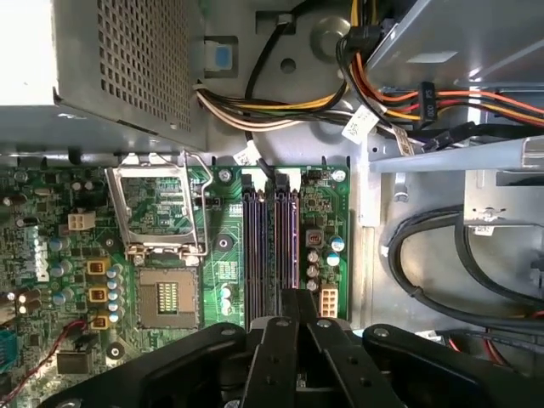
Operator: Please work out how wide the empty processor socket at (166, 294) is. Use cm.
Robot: 3.8 centimetres.
